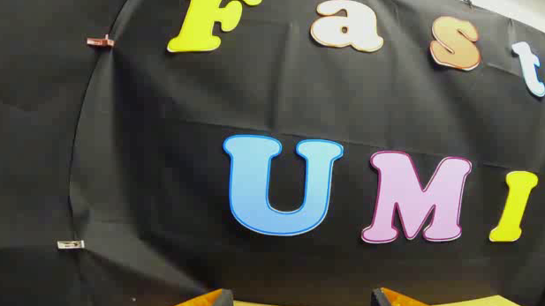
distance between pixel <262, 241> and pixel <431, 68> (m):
0.944
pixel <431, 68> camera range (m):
0.898
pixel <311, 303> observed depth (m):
0.918
